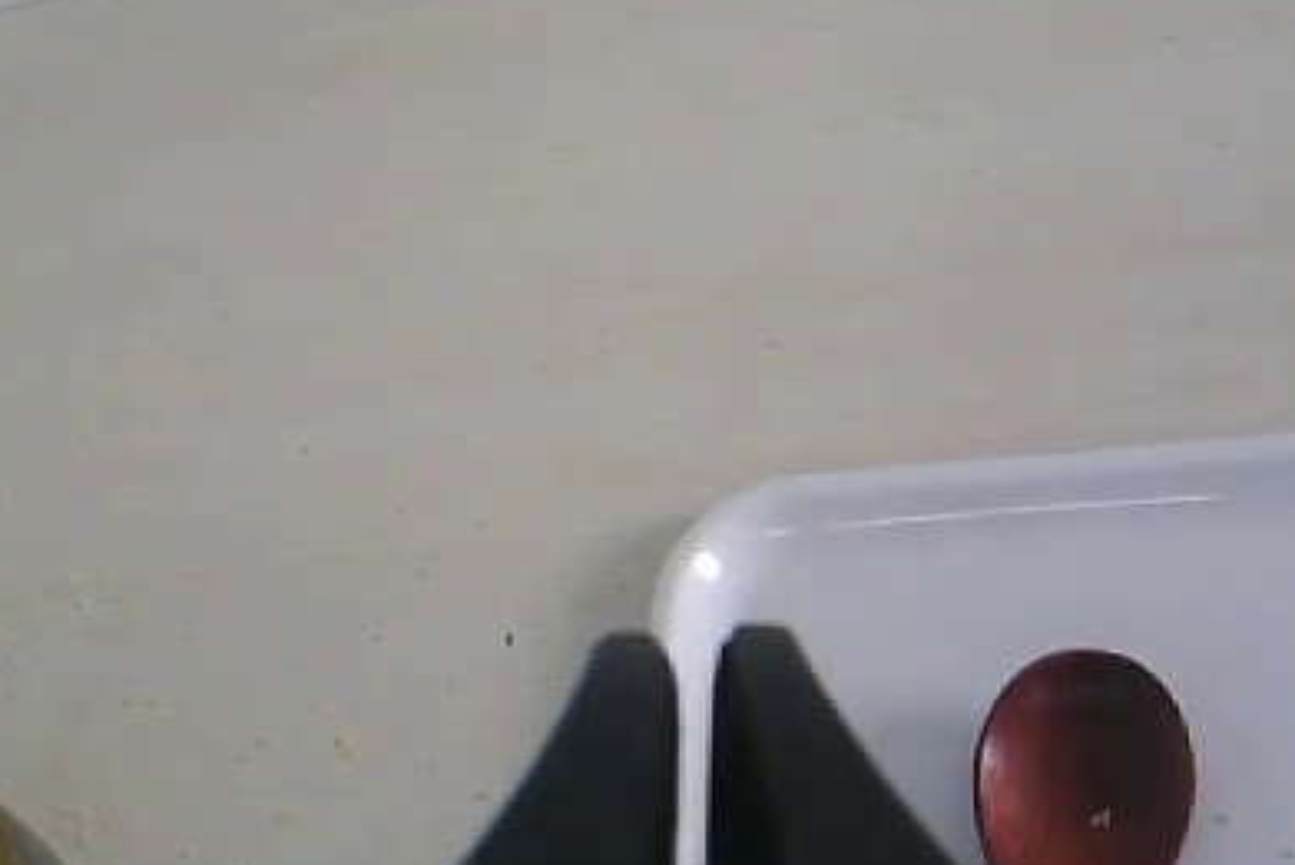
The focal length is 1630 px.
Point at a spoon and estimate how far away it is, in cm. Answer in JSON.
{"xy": [1087, 797], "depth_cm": 31.3}
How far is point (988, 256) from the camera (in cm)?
43.7
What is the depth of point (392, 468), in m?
0.449
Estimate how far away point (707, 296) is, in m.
0.459
